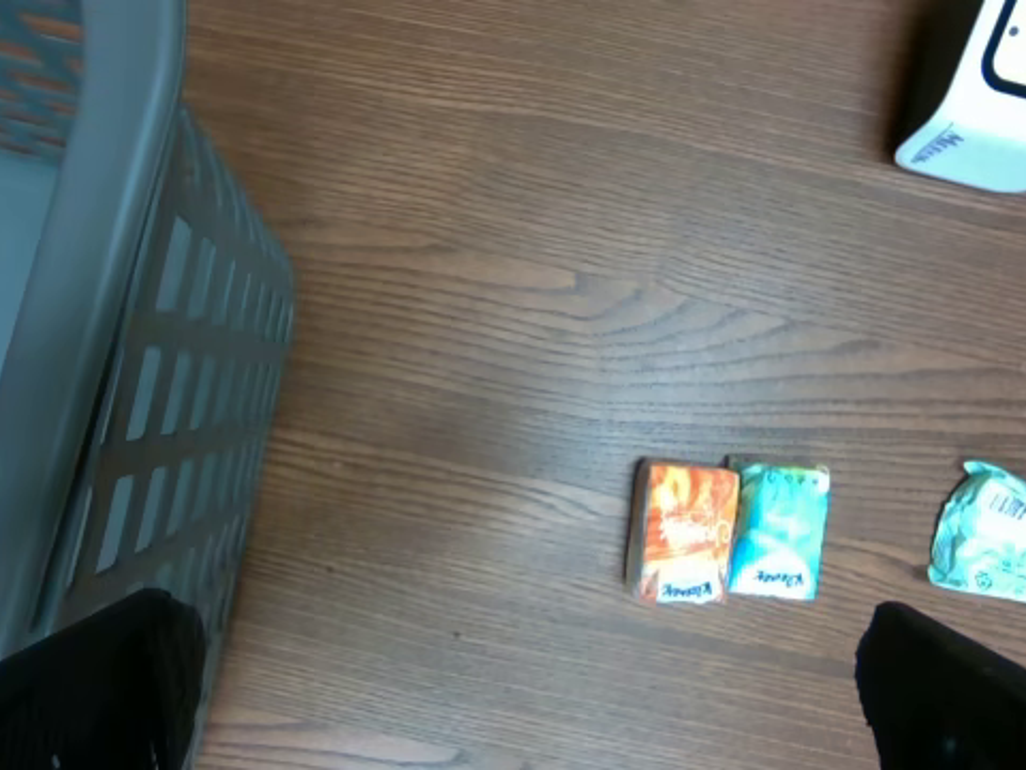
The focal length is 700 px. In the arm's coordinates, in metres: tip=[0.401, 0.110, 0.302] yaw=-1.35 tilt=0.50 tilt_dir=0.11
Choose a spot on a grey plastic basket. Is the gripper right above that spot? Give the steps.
Grey plastic basket: pixel (65, 274)
Where the gripper would land: (488, 468)
Offset right in the picture ≈ -0.075 m
Offset up in the picture ≈ 0.053 m
Picture right, in the arm's axes = (cos(yaw), sin(yaw)) = (cos(-1.35), sin(-1.35)) = (0.219, -0.976)
Picture up, in the arm's axes = (-sin(yaw), cos(yaw)) = (0.976, 0.219)
Move = offset right × picture right + offset up × picture up = -0.075 × (0.219, -0.976) + 0.053 × (0.976, 0.219) = (0.035, 0.085) m
Target = tip + move = (0.401, 0.110) + (0.035, 0.085) = (0.436, 0.195) m
Length of the move = √(0.035² + 0.085²) = 0.092 m
Lined up (within 0.02 m)? 0.092 ≥ 0.02, so no
